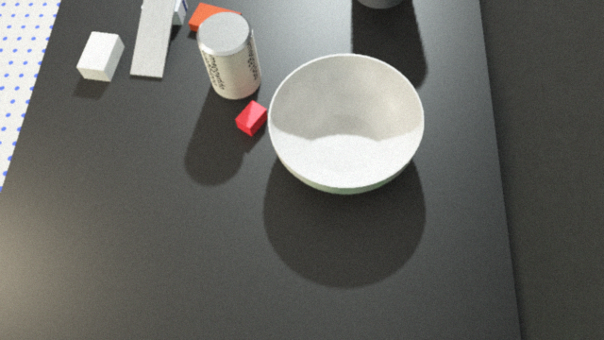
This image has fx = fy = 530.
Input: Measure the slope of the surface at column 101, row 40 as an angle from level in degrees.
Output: Approx. 0°.
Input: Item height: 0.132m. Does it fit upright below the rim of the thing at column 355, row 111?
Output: No.
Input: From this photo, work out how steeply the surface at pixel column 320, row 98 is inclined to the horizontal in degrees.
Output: Approx. 37°.
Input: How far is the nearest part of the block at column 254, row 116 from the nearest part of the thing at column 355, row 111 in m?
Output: Approx. 0.030m.
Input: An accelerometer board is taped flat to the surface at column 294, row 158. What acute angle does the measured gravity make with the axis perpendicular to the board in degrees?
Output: Approx. 41°.
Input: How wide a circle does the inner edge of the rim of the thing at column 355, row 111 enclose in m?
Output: Approx. 0.194m.
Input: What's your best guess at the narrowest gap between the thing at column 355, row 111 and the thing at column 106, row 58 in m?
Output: Approx. 0.274m.
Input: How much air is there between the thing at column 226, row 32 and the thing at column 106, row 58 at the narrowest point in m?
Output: Approx. 0.155m.
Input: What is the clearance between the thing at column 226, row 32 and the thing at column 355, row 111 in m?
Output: Approx. 0.057m.
